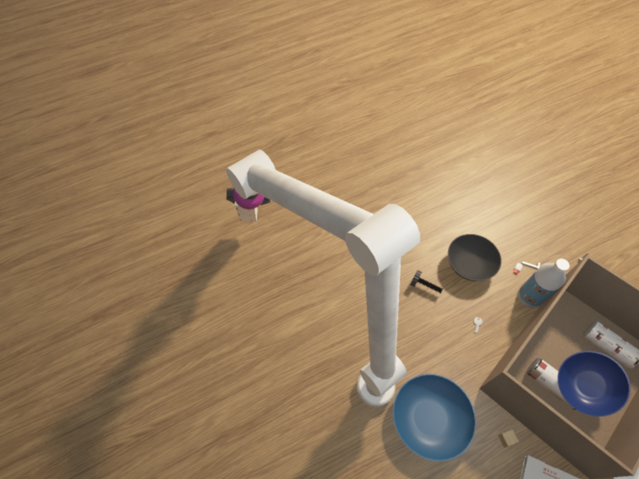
the depth at the cube at (508, 438)? Measure in centimetres. Return JSON. Answer: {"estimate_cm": 107}
Give the depth of the bowl at (434, 417) relative to the camera. Measure in centimetres. Return JSON. Answer: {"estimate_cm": 112}
Is the bottle at (543, 283) less than 60 centimeters from the camera? Return JSON. Answer: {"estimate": false}
I need to know: is the point at (544, 478) over 190 centimeters from the camera? Return JSON. Answer: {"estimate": false}
How far from the camera would you say the point at (548, 245) is? Measure in centimetres. Return JSON. Answer: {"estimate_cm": 137}
the point at (16, 10) vs the point at (417, 190), which is further away
Return JSON. Answer: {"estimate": "point at (16, 10)"}
Does the camera see the point at (101, 111) at a greater distance than the point at (283, 242)? Return JSON. Answer: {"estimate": true}
